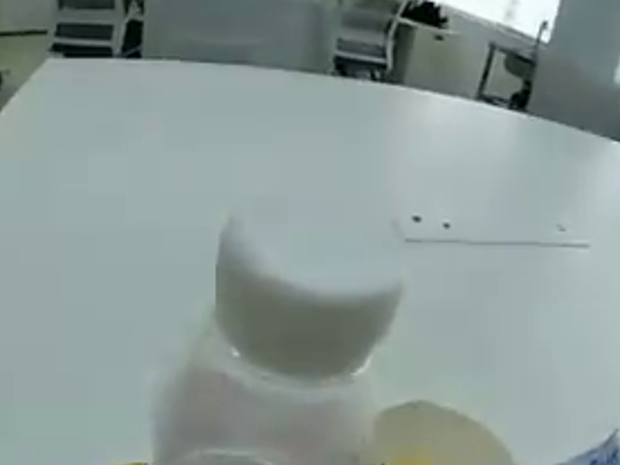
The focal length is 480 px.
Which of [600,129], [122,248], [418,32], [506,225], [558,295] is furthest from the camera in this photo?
[418,32]

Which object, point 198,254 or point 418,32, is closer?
point 198,254

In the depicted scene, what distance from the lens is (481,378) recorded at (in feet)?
0.997

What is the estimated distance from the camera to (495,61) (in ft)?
9.663

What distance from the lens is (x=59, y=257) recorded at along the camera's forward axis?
0.316 m

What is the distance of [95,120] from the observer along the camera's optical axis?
0.540 metres

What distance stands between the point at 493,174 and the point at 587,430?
1.463ft

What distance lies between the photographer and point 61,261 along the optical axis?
1.021 ft

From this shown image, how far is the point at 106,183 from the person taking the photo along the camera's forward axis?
1.366 feet

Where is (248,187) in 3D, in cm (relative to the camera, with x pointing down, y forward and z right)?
(-4.4, 46.0, -6.0)

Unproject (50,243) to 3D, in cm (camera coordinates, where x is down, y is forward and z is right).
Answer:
(0.7, 32.6, -19.8)

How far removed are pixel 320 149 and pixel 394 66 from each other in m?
2.878

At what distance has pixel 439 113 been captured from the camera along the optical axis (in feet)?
2.899

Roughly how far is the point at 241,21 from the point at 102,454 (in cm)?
96.6

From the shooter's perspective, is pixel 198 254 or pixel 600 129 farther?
pixel 600 129

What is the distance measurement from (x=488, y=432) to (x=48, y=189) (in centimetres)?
40.0

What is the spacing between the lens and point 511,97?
9.114 ft

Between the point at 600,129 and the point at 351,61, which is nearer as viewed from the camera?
the point at 600,129

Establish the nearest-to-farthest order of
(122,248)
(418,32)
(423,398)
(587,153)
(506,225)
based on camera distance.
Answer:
(423,398), (122,248), (506,225), (587,153), (418,32)

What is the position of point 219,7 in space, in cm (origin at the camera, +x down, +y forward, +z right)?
(-49.3, 94.0, -18.8)

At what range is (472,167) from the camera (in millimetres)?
659

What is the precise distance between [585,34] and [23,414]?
3327 mm

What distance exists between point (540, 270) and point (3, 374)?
1.551 feet
